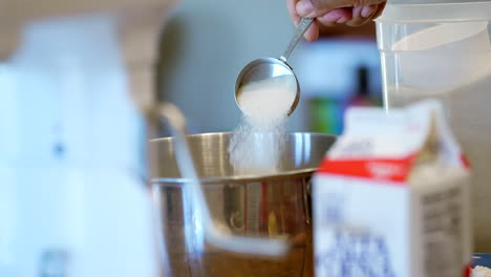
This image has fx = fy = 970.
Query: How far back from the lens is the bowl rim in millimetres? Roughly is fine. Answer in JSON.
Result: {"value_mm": 1090}
